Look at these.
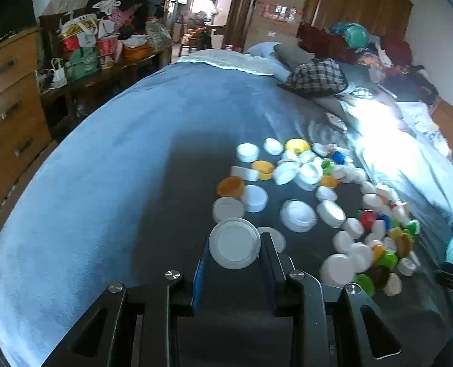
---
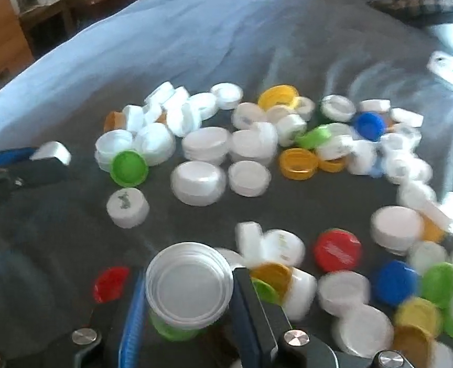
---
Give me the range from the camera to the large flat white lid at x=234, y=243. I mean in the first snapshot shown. 110 mm
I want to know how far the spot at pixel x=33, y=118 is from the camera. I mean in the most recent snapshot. 322 mm
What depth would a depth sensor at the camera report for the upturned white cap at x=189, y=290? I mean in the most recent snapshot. 111 mm
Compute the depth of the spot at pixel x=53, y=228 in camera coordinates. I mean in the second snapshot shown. 224 mm
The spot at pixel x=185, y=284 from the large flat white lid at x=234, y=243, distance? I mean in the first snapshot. 44 mm
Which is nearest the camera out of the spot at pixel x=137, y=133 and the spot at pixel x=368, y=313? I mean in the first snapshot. The spot at pixel x=368, y=313
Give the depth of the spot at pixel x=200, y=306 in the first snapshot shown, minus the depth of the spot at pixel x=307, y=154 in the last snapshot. -143 mm
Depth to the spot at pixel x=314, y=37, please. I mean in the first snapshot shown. 1081 mm
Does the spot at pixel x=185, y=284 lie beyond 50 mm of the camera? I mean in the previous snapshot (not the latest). Yes
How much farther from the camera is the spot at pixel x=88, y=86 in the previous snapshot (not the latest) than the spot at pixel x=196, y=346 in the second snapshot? 521 mm
